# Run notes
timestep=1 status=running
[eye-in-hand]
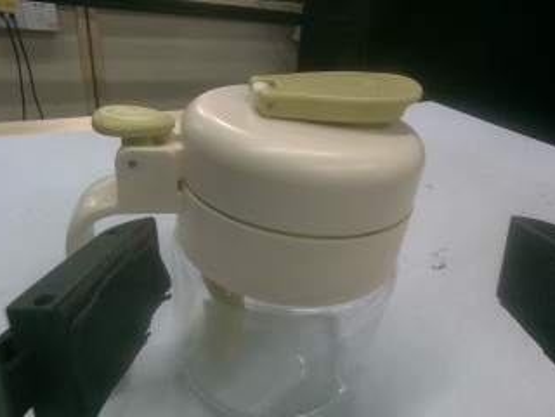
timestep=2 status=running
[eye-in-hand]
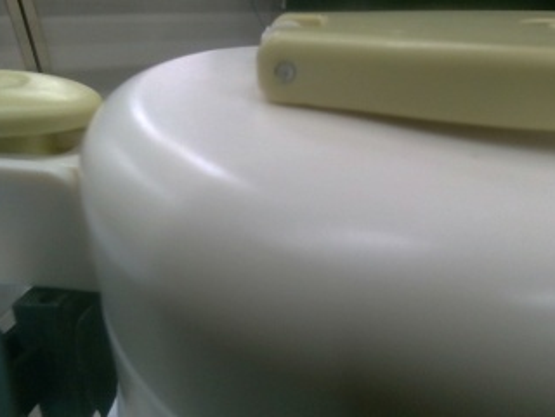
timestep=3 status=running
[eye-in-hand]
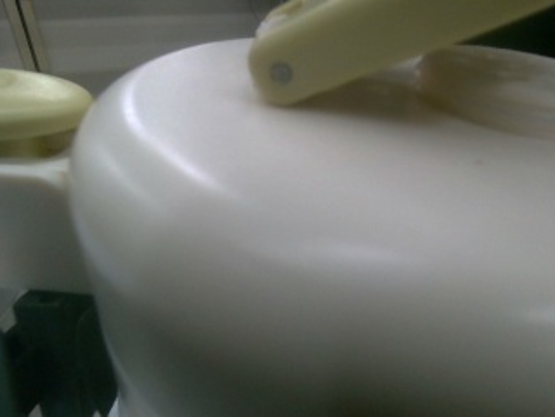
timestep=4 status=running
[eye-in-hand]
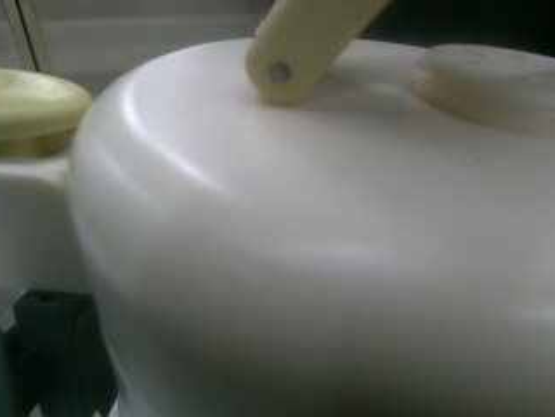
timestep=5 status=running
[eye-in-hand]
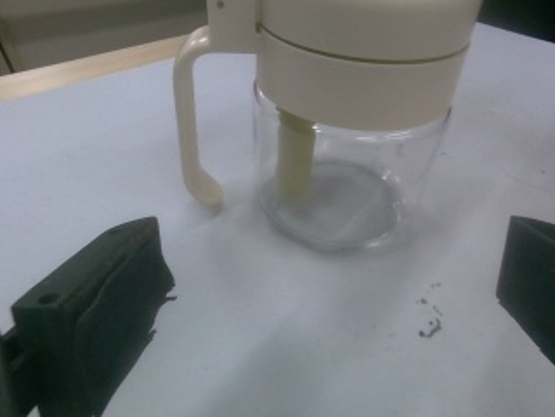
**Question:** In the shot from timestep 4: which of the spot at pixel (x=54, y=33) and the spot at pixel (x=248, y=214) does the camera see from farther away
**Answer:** The more distant is the spot at pixel (x=54, y=33).

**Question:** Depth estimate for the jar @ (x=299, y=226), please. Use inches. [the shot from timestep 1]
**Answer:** Its depth is about 3.9 inches.

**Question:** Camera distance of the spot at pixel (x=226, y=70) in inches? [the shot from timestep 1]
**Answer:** About 63.4 inches.

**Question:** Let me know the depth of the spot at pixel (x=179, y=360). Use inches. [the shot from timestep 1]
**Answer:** The spot at pixel (x=179, y=360) sits about 6.8 inches away.

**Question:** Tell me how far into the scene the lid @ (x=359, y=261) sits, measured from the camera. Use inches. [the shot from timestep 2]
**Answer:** Approximately 1.8 inches.

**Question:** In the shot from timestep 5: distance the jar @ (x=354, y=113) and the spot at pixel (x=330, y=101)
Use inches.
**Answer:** ~0.4 inches

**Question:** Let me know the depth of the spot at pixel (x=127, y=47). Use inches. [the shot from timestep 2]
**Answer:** It's roughly 49.8 inches from the lens.

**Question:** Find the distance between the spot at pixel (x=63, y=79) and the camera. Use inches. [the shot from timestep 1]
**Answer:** The camera is 51.8 inches from the spot at pixel (x=63, y=79).

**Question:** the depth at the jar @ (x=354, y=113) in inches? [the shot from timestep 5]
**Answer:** Maybe 5.1 inches.

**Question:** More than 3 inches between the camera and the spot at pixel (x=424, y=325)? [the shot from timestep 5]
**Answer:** yes

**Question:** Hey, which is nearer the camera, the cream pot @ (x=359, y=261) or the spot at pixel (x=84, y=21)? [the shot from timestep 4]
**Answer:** Looks like the cream pot @ (x=359, y=261).

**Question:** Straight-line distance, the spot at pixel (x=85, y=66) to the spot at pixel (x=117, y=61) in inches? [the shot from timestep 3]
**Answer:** Around 3.8 inches, point to point.

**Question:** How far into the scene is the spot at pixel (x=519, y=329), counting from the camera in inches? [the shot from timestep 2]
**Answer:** Its depth is about 1.6 inches.

